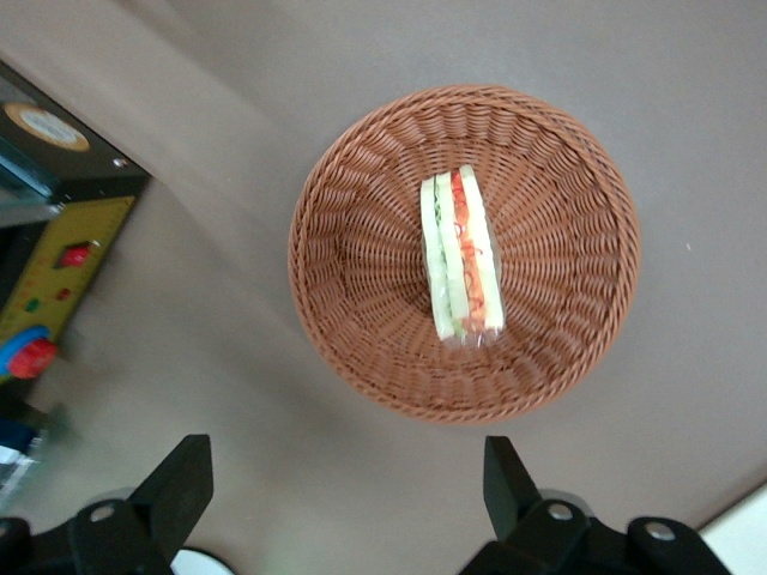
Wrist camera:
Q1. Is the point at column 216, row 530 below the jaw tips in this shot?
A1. Yes

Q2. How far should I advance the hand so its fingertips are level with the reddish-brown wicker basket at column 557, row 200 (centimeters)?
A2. 26.3 centimeters

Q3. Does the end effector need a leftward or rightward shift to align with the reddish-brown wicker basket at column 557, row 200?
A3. Right

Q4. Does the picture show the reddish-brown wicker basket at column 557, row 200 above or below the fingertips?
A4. Above

